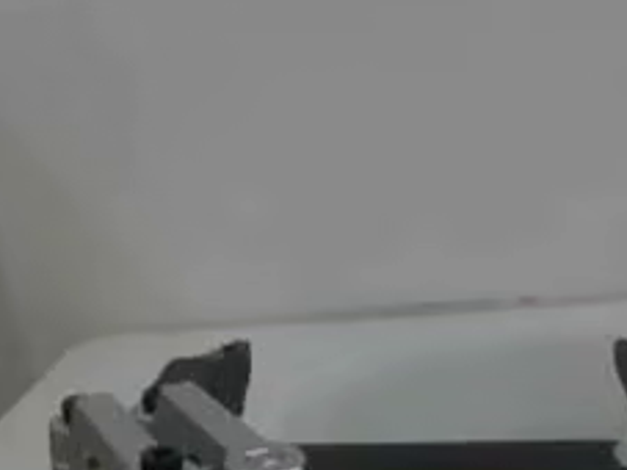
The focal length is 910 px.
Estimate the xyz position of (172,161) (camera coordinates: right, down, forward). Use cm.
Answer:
(-10.1, -5.4, 66.4)

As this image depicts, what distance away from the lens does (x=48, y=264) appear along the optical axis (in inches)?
27.15

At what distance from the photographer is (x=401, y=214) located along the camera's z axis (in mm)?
655

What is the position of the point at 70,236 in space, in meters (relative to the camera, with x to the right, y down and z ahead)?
(-0.176, -0.001, 0.683)

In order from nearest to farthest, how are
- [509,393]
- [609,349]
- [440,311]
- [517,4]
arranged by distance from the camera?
1. [509,393]
2. [609,349]
3. [517,4]
4. [440,311]

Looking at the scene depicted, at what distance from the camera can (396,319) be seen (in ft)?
2.145

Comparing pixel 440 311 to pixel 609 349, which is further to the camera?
pixel 440 311

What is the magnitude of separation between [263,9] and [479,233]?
22.1cm

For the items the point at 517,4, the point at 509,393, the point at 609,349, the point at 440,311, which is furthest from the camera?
the point at 440,311

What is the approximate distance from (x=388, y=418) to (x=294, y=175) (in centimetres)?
21.6

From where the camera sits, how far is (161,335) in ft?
2.218

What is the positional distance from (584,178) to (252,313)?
260 mm

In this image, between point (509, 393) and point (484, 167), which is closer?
point (509, 393)

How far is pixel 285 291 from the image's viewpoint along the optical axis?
0.676m

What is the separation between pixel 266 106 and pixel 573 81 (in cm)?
21.8

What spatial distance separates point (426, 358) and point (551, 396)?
0.096m

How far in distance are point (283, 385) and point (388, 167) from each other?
0.578 feet

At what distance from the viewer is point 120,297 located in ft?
2.263

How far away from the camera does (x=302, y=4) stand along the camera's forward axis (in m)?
0.629

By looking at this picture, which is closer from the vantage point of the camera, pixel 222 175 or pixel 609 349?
pixel 609 349

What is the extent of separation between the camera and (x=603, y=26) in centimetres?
61.0

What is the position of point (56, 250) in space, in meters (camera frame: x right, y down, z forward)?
(-0.187, 0.009, 0.687)

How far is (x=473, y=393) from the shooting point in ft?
1.717
